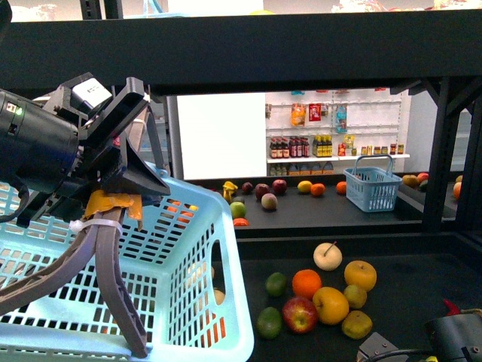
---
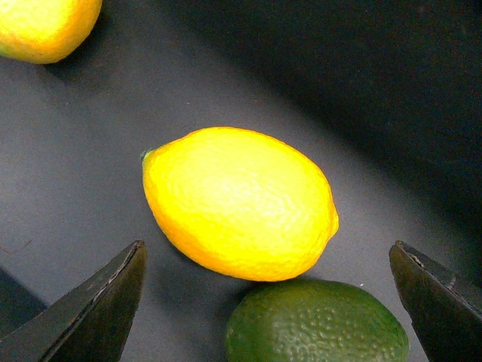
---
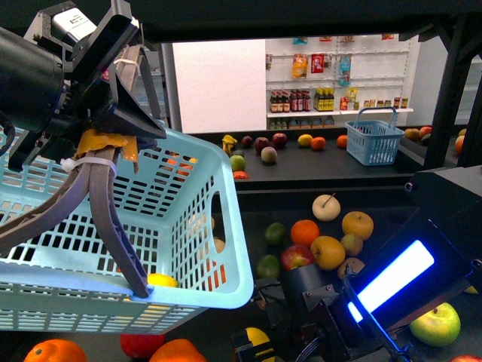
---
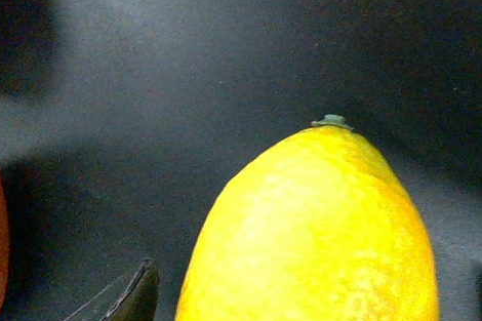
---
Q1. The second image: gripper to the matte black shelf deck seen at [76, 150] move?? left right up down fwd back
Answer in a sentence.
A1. Seen from the gripper's frame, the fingertips reach the matte black shelf deck seen at [76, 150] by moving 10.4 cm left, 0.0 cm up and 8.4 cm forward.

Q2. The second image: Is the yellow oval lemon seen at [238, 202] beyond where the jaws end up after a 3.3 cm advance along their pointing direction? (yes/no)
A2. no

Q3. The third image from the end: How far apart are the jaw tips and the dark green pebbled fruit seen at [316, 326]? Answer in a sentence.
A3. From the fingertips, the distance to the dark green pebbled fruit seen at [316, 326] comes to 4.6 cm.

